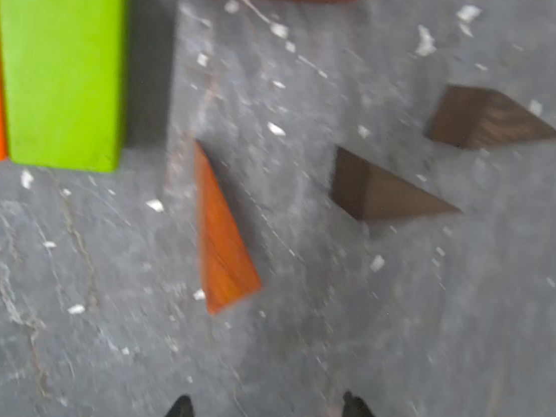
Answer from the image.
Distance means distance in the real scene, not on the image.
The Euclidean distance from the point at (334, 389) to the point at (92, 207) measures 0.189 m.
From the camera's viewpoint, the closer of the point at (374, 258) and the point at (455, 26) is the point at (455, 26).
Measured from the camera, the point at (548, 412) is 0.366 m away.
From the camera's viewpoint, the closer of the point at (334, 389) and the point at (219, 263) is the point at (219, 263).
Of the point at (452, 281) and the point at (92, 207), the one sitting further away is the point at (452, 281).
